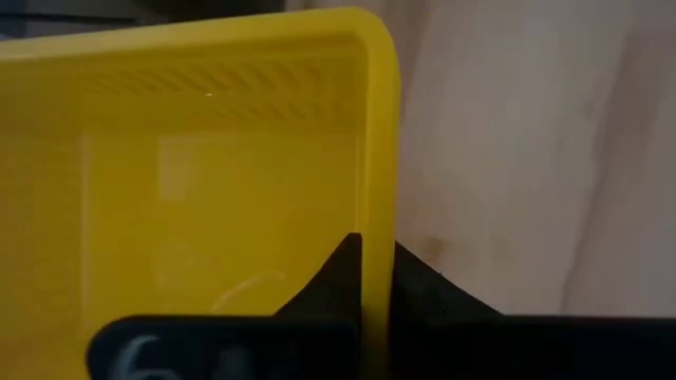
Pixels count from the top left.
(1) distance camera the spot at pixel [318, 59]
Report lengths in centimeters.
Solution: 9.3 centimeters.
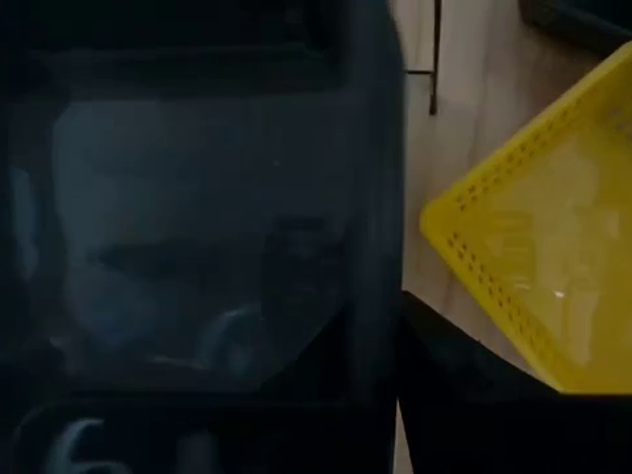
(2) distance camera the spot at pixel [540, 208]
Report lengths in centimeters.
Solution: 21.5 centimeters.
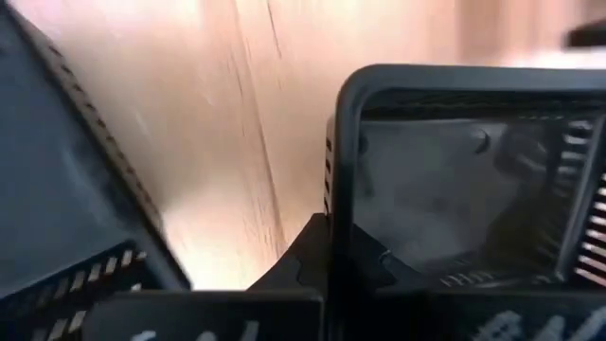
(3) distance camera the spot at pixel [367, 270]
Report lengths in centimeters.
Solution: 6.6 centimeters.
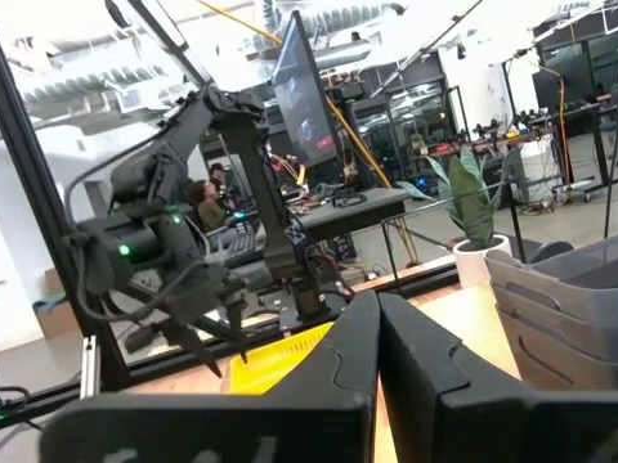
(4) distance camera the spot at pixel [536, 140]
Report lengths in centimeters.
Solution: 372.4 centimeters.
